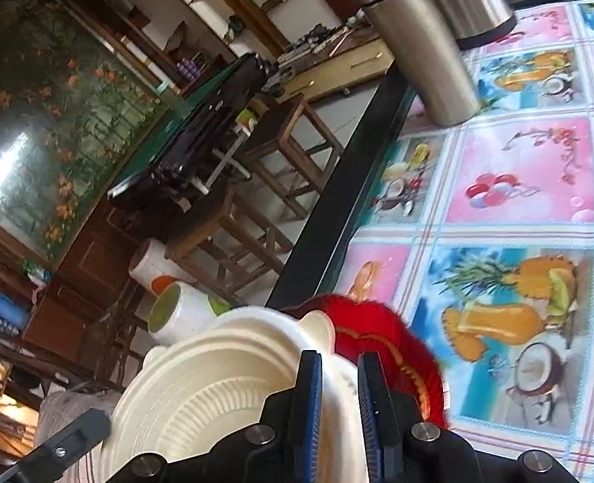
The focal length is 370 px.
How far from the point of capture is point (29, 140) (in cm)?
223.2

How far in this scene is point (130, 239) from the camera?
8.837ft

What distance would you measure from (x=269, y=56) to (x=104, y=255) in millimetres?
2055

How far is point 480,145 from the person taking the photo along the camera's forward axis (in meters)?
0.309

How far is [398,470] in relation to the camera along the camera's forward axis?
6.5 centimetres

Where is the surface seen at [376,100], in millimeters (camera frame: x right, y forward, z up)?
(109, 493, 202)

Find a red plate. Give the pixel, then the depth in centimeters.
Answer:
(408, 351), 19.8 centimeters

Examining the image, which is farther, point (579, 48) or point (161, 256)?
point (161, 256)

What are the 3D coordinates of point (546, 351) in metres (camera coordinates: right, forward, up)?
(0.144, 0.174, -0.063)

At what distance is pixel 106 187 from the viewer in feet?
8.622

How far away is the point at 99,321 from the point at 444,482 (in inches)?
77.52

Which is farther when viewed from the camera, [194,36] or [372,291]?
[194,36]

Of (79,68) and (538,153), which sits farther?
(79,68)

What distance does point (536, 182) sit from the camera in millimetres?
245

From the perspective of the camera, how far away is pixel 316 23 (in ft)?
8.232

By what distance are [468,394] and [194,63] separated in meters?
3.530

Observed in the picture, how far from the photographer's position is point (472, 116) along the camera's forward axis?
34.0 centimetres

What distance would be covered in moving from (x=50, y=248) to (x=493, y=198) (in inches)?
113.71
